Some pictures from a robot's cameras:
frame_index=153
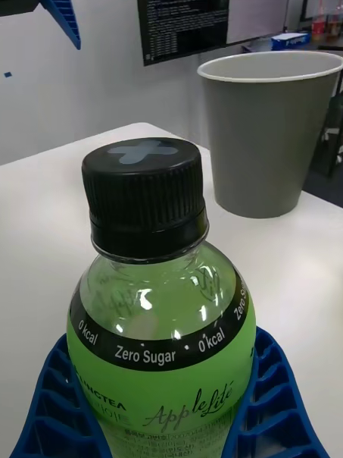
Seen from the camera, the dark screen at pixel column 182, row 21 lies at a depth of 145 centimetres.
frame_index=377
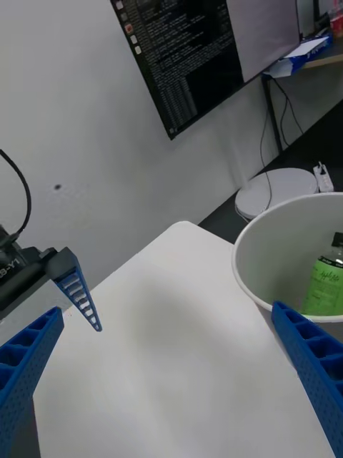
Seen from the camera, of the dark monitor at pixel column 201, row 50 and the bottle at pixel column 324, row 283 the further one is the dark monitor.
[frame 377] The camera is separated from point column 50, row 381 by 65 centimetres.
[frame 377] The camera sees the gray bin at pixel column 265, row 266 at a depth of 45 centimetres.
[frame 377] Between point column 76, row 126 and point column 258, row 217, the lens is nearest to point column 258, row 217.
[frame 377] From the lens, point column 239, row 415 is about 44 centimetres away.
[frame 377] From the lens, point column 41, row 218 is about 149 centimetres away.
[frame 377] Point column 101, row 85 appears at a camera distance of 145 centimetres.
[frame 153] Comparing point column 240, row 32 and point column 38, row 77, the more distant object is point column 240, row 32.
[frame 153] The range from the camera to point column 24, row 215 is 60 centimetres.
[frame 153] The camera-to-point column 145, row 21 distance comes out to 133 centimetres.
